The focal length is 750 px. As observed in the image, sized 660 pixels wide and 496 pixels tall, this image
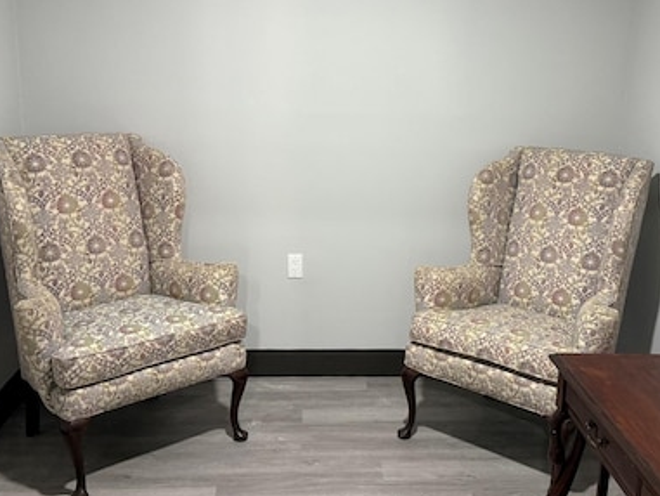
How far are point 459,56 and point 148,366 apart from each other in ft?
5.94

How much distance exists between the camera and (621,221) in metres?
2.67

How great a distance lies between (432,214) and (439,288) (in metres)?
0.52

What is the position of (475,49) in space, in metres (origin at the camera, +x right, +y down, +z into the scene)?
(0.64, -0.87, 3.22)

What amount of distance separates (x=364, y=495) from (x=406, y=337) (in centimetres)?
105

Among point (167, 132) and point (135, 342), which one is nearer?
point (135, 342)

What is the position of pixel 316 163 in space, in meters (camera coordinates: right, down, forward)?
(-0.06, -0.37, 3.33)

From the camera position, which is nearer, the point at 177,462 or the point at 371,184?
the point at 177,462

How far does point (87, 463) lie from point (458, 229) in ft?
5.83

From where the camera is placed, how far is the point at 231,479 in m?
2.68

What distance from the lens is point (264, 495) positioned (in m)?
2.59

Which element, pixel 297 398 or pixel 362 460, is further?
pixel 297 398

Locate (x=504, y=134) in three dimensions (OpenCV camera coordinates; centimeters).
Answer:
(79, -51, 331)

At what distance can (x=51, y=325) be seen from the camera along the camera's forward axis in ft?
8.24

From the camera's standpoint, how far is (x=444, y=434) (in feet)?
9.78

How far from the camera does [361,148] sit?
10.9 feet

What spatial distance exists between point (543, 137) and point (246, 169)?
133cm

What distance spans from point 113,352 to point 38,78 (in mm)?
1354

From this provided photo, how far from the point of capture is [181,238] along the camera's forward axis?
317 cm

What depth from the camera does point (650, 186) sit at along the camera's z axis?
295cm

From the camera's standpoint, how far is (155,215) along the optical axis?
10.3 ft
